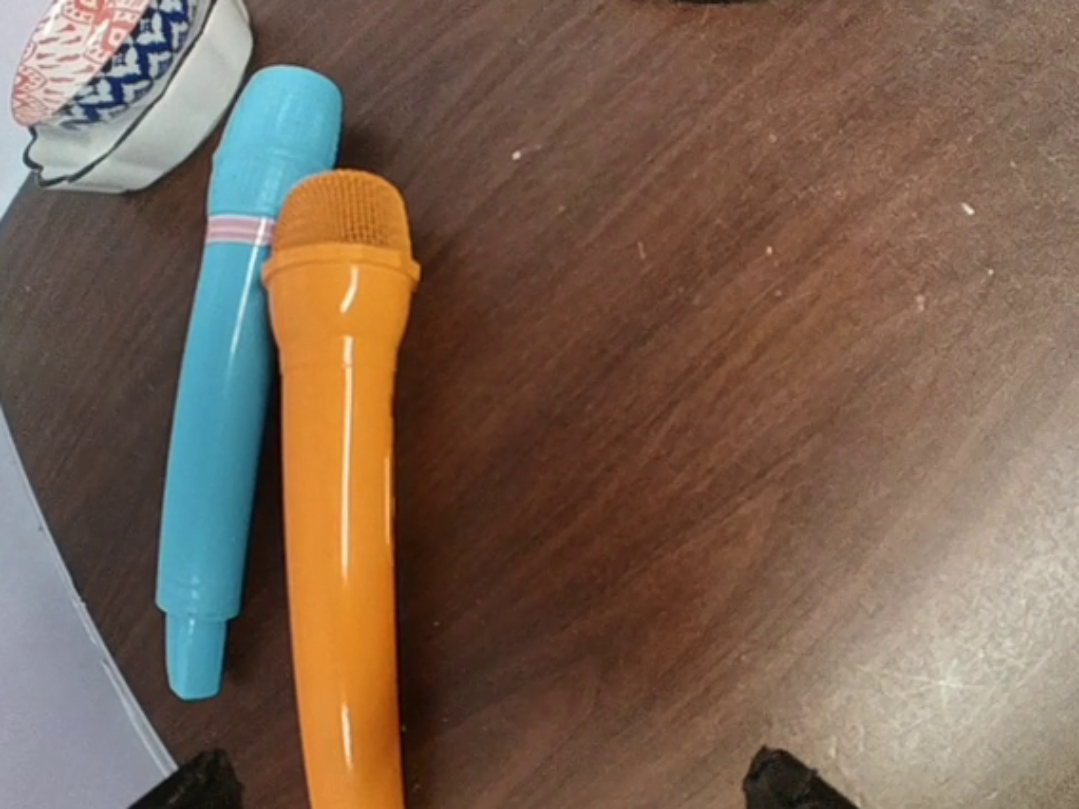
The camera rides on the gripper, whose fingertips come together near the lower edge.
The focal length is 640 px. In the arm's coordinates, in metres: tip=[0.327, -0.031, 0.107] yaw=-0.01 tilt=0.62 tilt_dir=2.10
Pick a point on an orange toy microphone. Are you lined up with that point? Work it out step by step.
Orange toy microphone: at (342, 274)
Spot straight below the gripper: (605, 669)
Error right in the image ≈ -0.064 m
Error up in the image ≈ 0.113 m
Image right, in the arm's axes = (cos(yaw), sin(yaw)) = (cos(-0.01), sin(-0.01)) = (1.000, -0.010)
Image up, in the arm's axes = (-sin(yaw), cos(yaw)) = (0.010, 1.000)
Move = error right × image right + error up × image up = -0.064 × (1.000, -0.010) + 0.113 × (0.010, 1.000) = (-0.063, 0.114) m
Goal = tip + move = (0.327, -0.031) + (-0.063, 0.114) = (0.264, 0.083) m
Distance to move = √((-0.063)² + 0.114²) = 0.130 m
Lined up (within 0.02 m)? 0.130 ≥ 0.02, so no
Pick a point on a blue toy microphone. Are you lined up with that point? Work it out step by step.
Blue toy microphone: at (283, 130)
Spot straight below the gripper: (605, 669)
Error right in the image ≈ -0.096 m
Error up in the image ≈ 0.176 m
Image right, in the arm's axes = (cos(yaw), sin(yaw)) = (cos(-0.01), sin(-0.01)) = (1.000, -0.010)
Image up, in the arm's axes = (-sin(yaw), cos(yaw)) = (0.010, 1.000)
Move = error right × image right + error up × image up = -0.096 × (1.000, -0.010) + 0.176 × (0.010, 1.000) = (-0.094, 0.177) m
Goal = tip + move = (0.327, -0.031) + (-0.094, 0.177) = (0.233, 0.146) m
Distance to move = √((-0.094)² + 0.177²) = 0.200 m
Lined up (within 0.02 m)? 0.200 ≥ 0.02, so no
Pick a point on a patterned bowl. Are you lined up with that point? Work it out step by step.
Patterned bowl: at (101, 46)
Spot straight below the gripper: (605, 669)
Error right in the image ≈ -0.245 m
Error up in the image ≈ 0.294 m
Image right, in the arm's axes = (cos(yaw), sin(yaw)) = (cos(-0.01), sin(-0.01)) = (1.000, -0.010)
Image up, in the arm's axes = (-sin(yaw), cos(yaw)) = (0.010, 1.000)
Move = error right × image right + error up × image up = -0.245 × (1.000, -0.010) + 0.294 × (0.010, 1.000) = (-0.242, 0.296) m
Goal = tip + move = (0.327, -0.031) + (-0.242, 0.296) = (0.085, 0.265) m
Distance to move = √((-0.242)² + 0.296²) = 0.382 m
Lined up (within 0.02 m)? 0.382 ≥ 0.02, so no
